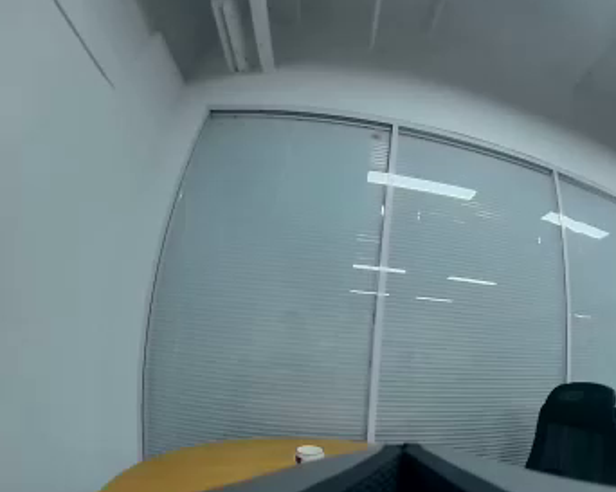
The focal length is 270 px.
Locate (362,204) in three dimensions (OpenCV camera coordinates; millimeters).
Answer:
(241, -193, 1250)

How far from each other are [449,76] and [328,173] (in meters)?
1.041

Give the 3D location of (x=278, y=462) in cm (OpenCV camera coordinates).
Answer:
(-13.3, 63.4, 68.1)

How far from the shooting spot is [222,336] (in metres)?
1.109

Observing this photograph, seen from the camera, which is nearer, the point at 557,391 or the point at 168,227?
the point at 557,391

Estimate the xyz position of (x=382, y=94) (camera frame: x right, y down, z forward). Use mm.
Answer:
(357, -846, 1438)

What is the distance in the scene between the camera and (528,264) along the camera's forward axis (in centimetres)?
105.5

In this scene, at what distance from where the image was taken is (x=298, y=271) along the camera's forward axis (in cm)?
117.1

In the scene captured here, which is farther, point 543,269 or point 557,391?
point 543,269

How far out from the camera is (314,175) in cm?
132.2

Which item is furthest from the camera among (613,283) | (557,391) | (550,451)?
(613,283)

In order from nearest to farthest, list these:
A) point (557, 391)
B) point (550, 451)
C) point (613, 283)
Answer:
point (550, 451), point (557, 391), point (613, 283)

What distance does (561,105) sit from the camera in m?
1.419

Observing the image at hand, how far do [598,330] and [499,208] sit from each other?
0.904 metres

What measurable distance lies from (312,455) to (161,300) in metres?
0.937

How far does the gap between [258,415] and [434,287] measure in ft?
3.023

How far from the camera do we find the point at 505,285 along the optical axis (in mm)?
1034

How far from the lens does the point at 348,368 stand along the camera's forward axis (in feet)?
3.319

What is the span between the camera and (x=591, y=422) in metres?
0.379

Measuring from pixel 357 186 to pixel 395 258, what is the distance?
15.26 inches

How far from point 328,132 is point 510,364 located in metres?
1.441

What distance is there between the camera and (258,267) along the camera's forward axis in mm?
1192

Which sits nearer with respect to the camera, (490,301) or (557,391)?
(557,391)
